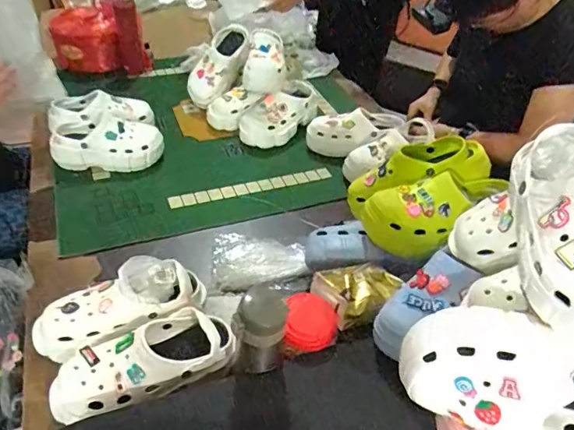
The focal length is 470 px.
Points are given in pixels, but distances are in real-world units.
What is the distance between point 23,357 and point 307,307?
464 millimetres

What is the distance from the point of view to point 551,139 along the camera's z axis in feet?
1.69

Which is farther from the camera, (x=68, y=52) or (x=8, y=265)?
(x=68, y=52)

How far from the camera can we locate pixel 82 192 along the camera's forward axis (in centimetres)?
103.9

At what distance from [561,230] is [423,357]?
190 mm

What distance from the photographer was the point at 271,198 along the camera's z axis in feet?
3.50

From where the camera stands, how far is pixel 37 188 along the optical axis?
1005 millimetres

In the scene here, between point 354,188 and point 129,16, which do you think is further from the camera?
point 129,16

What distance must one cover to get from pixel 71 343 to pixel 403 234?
21.53 inches

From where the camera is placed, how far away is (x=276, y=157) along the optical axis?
3.894 feet

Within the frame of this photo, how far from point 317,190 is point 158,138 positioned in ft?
1.28

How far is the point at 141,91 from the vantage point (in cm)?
141.8

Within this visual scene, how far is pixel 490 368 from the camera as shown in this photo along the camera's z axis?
48.0 cm

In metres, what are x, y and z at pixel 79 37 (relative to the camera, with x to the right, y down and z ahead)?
(-0.587, -0.501, 1.295)

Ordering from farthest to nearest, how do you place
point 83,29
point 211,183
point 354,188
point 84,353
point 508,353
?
point 83,29
point 211,183
point 354,188
point 84,353
point 508,353

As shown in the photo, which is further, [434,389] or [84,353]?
[84,353]

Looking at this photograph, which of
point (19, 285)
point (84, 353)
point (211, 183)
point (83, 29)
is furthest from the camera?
point (83, 29)

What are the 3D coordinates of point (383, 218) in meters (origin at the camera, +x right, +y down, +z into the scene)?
(0.158, 0.006, 0.774)

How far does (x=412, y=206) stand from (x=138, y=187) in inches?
23.90

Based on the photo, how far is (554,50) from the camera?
1.23 m

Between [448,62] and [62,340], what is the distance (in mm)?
1243

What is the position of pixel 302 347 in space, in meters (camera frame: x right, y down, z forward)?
(0.022, 0.187, 0.660)

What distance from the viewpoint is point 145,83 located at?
1.40m
